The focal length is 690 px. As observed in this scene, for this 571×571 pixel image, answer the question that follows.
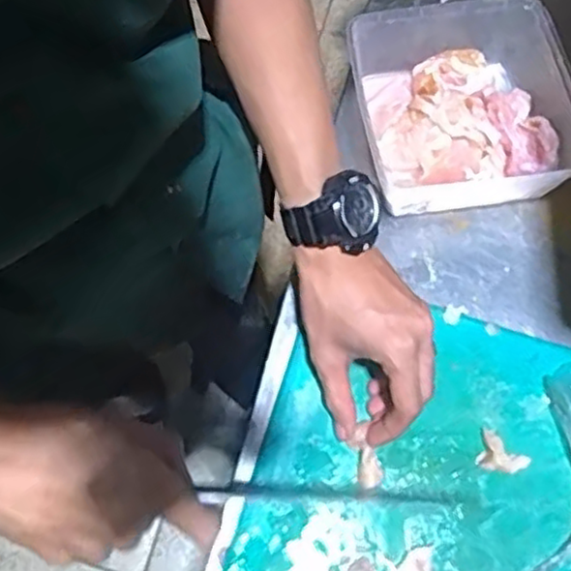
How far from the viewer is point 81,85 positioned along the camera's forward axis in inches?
11.59

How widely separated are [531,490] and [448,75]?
331mm

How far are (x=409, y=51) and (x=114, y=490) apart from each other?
0.430m

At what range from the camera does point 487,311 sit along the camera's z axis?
0.545 meters

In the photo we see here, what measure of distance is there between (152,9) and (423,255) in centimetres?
32.2

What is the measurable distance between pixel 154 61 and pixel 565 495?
392 millimetres

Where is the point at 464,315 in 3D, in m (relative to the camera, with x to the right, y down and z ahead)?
(0.135, 0.020, 0.535)

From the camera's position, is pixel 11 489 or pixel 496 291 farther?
pixel 496 291

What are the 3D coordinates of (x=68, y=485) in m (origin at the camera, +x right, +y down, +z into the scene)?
(-0.114, 0.102, 0.387)

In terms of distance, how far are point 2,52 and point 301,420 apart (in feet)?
1.111

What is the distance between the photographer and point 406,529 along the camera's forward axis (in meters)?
0.490

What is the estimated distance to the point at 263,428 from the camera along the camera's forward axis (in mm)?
520

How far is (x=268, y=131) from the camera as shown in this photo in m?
0.431

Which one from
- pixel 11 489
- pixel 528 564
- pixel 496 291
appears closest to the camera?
pixel 11 489

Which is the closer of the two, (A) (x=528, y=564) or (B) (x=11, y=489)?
(B) (x=11, y=489)

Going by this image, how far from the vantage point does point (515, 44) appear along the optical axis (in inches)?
22.54

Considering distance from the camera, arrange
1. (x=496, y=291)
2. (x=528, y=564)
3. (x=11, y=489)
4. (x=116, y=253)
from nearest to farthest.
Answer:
(x=11, y=489) < (x=116, y=253) < (x=528, y=564) < (x=496, y=291)

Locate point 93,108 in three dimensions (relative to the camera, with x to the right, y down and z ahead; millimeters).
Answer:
(-87, -81, 308)

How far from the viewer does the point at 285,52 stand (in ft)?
1.335

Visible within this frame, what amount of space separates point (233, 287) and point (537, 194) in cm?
25.7

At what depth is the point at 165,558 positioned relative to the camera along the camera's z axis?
123.0 centimetres

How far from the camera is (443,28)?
57.3cm

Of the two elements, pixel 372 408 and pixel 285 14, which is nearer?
pixel 285 14
